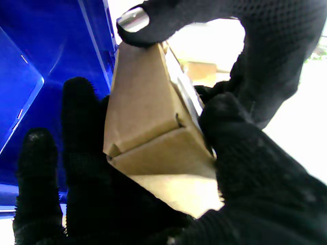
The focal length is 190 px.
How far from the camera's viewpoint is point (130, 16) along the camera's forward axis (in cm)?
9.3

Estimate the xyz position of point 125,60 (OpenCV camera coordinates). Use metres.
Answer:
(-0.021, -0.034, 0.100)

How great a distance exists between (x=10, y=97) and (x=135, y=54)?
253 millimetres

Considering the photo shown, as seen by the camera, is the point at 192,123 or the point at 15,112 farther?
the point at 15,112

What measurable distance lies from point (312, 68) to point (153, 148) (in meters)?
1.164

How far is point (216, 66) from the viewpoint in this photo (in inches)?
37.64

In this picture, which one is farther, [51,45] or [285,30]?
[51,45]

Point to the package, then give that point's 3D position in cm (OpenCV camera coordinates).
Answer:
(149, 115), at (-0.6, -0.2, 7.1)

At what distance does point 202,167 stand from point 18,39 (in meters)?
0.278

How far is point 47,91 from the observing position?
297 mm

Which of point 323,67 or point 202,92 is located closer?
point 202,92

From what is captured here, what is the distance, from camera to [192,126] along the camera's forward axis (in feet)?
0.228

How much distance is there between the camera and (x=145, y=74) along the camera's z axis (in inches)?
3.36

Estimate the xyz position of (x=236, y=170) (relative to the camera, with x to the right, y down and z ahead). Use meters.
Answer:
(0.024, 0.016, 0.067)

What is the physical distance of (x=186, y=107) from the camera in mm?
77

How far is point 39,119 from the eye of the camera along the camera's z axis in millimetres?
280

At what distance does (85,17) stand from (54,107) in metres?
0.175

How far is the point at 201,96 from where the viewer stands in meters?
0.204
